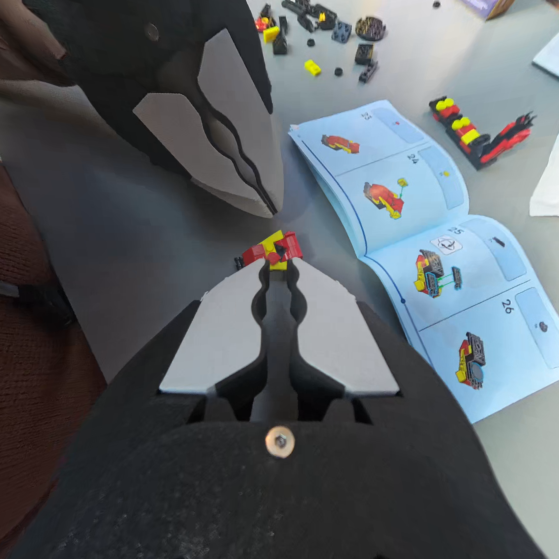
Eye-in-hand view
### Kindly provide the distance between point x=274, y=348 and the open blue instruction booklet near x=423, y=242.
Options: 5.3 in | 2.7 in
5.3 in

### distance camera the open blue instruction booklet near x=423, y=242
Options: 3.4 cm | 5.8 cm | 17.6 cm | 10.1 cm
17.6 cm

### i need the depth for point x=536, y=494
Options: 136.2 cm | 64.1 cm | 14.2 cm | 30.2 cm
14.2 cm

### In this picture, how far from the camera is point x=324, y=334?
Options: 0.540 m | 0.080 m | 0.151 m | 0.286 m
0.080 m

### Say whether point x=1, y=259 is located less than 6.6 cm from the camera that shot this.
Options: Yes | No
No

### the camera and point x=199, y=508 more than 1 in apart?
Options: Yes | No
Yes

